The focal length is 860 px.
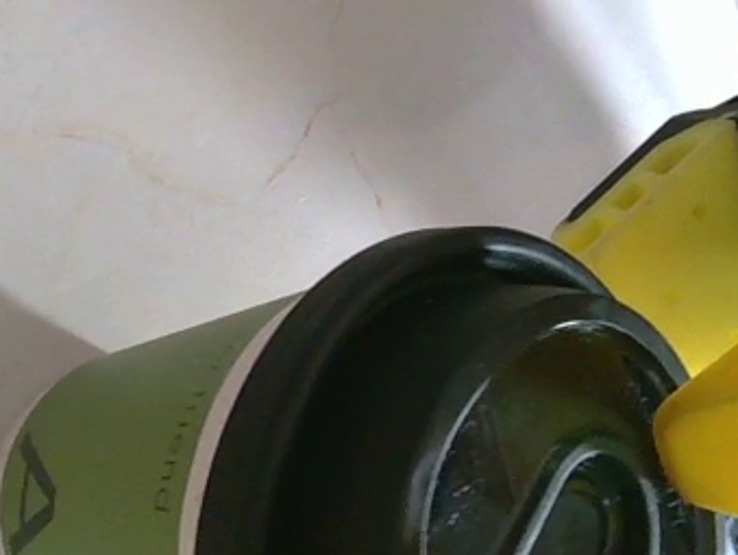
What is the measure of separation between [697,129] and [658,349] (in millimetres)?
85

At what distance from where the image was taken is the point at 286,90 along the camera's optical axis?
25.3cm

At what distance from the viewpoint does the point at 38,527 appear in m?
0.145

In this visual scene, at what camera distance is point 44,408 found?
6.57 inches

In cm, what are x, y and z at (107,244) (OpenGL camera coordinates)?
(-6.4, 0.8, -20.5)

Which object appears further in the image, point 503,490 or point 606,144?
point 606,144

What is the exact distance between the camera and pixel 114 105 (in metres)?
0.211

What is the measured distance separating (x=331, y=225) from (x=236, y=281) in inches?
1.62

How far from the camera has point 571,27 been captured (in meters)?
0.372

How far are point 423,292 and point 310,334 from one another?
0.018 meters

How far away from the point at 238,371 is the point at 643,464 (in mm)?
57

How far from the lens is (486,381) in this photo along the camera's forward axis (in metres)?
0.096

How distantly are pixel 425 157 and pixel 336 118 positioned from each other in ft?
0.136

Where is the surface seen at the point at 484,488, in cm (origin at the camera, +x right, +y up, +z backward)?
(1.3, -2.4, -9.8)

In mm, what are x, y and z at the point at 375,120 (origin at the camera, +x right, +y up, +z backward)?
(2, 50, -279)

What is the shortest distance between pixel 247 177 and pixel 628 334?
147 mm

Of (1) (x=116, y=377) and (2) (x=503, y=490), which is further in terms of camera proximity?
(1) (x=116, y=377)

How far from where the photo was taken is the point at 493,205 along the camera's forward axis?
31.8 centimetres

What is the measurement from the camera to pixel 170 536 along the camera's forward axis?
0.336ft

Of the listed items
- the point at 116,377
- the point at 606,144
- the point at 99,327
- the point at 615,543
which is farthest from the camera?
the point at 606,144

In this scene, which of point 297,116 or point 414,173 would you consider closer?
point 297,116

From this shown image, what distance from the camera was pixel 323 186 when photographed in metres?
0.259

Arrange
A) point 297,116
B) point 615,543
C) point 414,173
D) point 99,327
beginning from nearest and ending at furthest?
point 615,543, point 99,327, point 297,116, point 414,173
